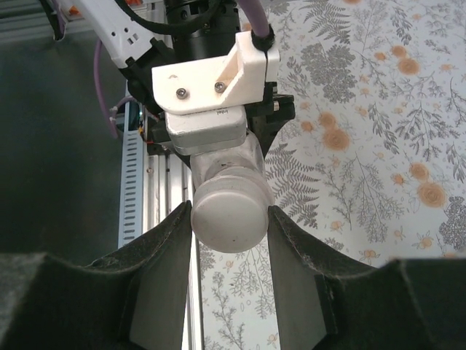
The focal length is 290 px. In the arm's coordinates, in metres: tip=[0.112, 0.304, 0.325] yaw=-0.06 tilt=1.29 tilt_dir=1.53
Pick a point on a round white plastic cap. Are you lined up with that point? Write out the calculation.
Round white plastic cap: at (228, 214)
Going straight down, the gripper lands at: (231, 210)
Error right in the picture ≈ 0.000 m
Error up in the picture ≈ -0.005 m
Picture right, in the arm's axes = (cos(yaw), sin(yaw)) = (cos(-0.06), sin(-0.06)) = (0.998, -0.060)
Picture up, in the arm's axes = (-sin(yaw), cos(yaw)) = (0.060, 0.998)
Move = error right * picture right + error up * picture up = 0.000 * (0.998, -0.060) + (-0.005) * (0.060, 0.998) = (0.000, -0.005) m
Target = tip + move = (0.112, 0.304) + (0.000, -0.005) = (0.112, 0.299) m
Length of the move = sqrt(0.000^2 + (-0.005)^2) = 0.005 m
Lined up (within 0.02 m)? 0.005 < 0.02, so yes
